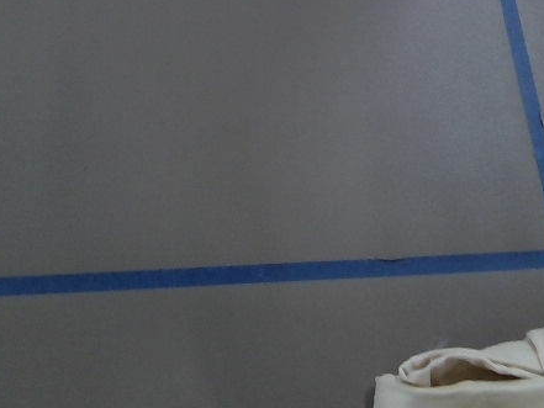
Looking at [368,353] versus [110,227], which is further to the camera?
[110,227]

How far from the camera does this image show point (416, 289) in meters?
0.304

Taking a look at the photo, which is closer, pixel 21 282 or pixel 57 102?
pixel 21 282

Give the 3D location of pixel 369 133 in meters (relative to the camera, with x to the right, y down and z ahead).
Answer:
(0.058, -0.042, 0.335)

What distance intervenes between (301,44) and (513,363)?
219 mm

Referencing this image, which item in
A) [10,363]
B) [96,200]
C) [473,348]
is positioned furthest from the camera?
[96,200]

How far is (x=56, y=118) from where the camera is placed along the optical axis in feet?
1.154

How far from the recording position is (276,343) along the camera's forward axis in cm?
30.1

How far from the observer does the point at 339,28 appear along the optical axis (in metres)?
0.358

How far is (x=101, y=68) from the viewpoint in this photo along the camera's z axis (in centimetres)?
36.1

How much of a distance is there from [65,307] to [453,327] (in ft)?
0.670

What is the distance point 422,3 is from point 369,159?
0.116 m

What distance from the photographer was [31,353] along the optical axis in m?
0.310

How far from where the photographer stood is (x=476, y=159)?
1.065ft

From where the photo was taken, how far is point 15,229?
0.332 m

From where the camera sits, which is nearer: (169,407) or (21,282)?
(169,407)

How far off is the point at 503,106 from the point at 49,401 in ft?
0.977

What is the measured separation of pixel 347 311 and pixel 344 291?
0.034ft

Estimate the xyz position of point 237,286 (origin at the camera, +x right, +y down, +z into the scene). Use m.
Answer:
(-0.018, 0.044, 0.312)

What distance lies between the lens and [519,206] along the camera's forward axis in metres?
0.314

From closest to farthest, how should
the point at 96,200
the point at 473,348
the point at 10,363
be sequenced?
the point at 473,348 → the point at 10,363 → the point at 96,200

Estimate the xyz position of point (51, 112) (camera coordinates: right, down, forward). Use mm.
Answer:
(-131, -55, 353)

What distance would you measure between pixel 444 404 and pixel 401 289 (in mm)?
64
